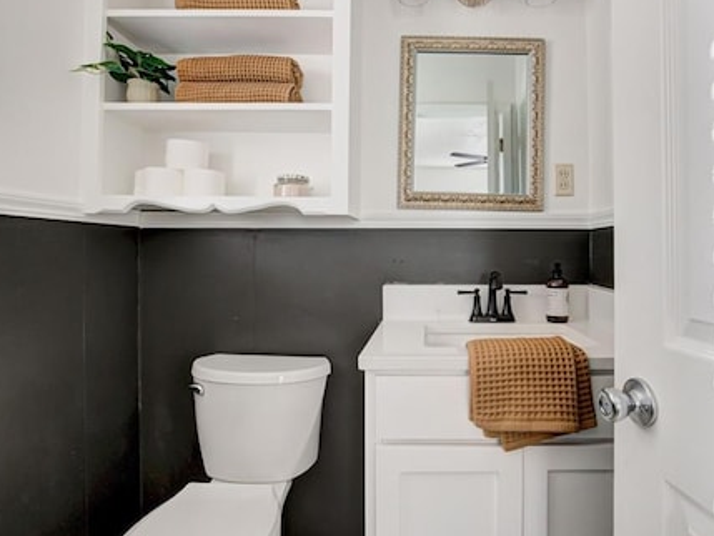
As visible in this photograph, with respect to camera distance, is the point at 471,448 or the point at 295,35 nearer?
the point at 471,448

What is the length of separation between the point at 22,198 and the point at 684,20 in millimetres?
1402

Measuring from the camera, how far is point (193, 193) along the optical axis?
153 centimetres

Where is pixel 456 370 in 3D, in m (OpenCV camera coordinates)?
(0.25, 0.25, 1.20)

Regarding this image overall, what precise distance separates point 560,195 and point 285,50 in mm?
1058

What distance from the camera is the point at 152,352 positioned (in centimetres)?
186

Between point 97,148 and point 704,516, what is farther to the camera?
point 97,148

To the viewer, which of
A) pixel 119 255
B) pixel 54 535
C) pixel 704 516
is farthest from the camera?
pixel 119 255

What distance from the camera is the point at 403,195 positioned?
170 cm

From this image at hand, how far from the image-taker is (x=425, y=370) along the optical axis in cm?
121

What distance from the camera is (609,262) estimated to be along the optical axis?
1.45 meters

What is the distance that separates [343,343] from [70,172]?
0.96 metres

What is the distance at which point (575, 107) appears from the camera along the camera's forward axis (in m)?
1.64

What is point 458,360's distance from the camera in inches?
47.1

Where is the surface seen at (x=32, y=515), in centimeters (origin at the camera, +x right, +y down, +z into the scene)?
(-78, 60, 134)

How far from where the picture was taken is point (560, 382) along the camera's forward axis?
1.13m

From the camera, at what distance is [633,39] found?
2.12ft

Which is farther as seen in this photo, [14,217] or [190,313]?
[190,313]

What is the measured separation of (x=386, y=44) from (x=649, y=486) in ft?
5.05

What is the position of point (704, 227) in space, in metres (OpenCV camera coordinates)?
(0.39, -0.05, 0.52)

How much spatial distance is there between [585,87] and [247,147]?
119cm

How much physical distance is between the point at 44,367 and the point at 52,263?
0.26m

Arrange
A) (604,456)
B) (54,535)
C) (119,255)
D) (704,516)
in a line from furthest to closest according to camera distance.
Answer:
1. (119,255)
2. (54,535)
3. (604,456)
4. (704,516)
